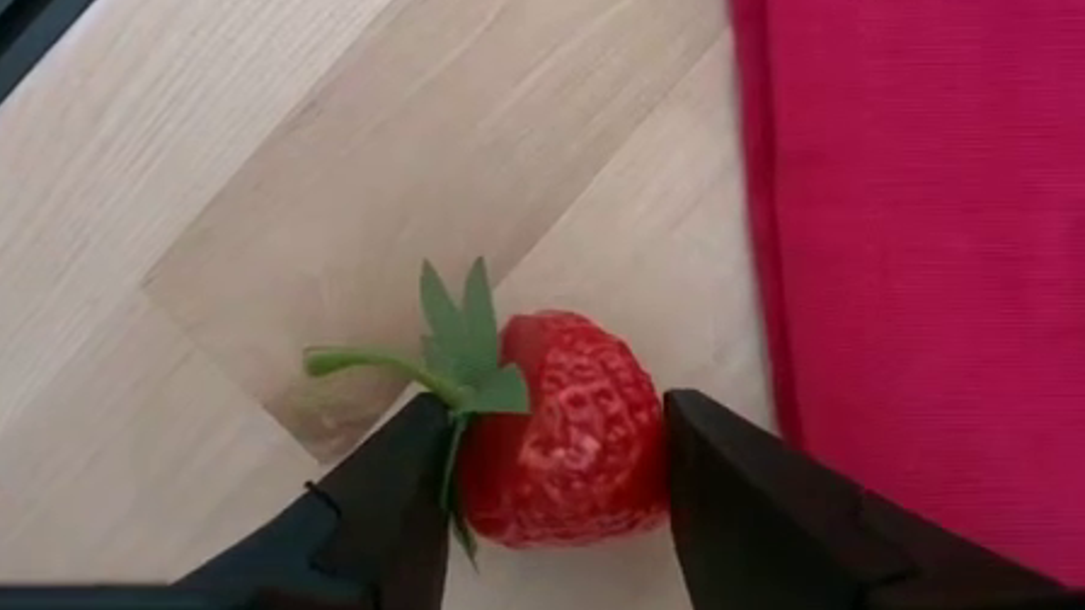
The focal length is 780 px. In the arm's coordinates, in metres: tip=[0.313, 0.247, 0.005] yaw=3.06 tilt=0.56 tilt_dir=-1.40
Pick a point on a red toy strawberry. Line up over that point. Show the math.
Red toy strawberry: pixel (555, 478)
Where the gripper would land: (556, 422)
Offset right in the image ≈ 0.001 m
Offset up in the image ≈ -0.007 m
Image right, in the arm's axes = (cos(yaw), sin(yaw)) = (cos(3.06), sin(3.06)) = (-0.997, 0.082)
Image up, in the arm's axes = (-sin(yaw), cos(yaw)) = (-0.082, -0.997)
Move = offset right * image right + offset up * image up = 0.001 * (-0.997, 0.082) + (-0.007) * (-0.082, -0.997) = (0.000, 0.007) m
Goal = tip + move = (0.313, 0.247) + (0.000, 0.007) = (0.313, 0.254) m
Length of the move = sqrt(0.000^2 + 0.007^2) = 0.007 m
Lined up before moving (within 0.02 m)? 0.007 < 0.02, so yes
